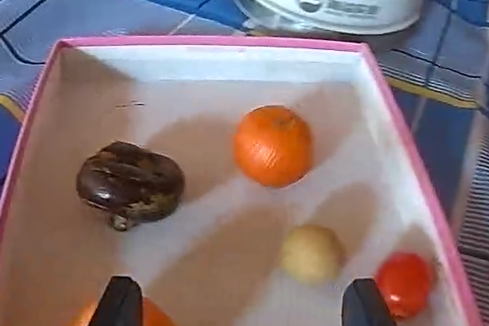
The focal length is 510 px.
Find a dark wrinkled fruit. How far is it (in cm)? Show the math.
Location: (130, 179)
Edges: (96, 152), (168, 216)
Apparent span = √((168 − 96)² + (216 − 152)²) = 96 px
Physical span ≈ 4.2 cm
Depth = focal length × physical span / apparent span = 510 × 4.2 / 96 = 22.3 cm
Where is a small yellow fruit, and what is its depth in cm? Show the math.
Location: (311, 254)
Edges: (281, 255), (342, 255)
Apparent span = 342 − 281 = 61 px
Physical span ≈ 2.6 cm
Depth = focal length × physical span / apparent span = 510 × 2.6 / 61 = 21.7 cm
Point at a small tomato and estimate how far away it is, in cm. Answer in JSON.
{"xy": [405, 283], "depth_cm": 19.8}
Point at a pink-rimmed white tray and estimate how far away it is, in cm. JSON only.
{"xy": [399, 125], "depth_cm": 25.7}
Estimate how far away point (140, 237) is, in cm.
22.8
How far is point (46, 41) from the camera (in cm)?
32.7
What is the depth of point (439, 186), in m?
0.268
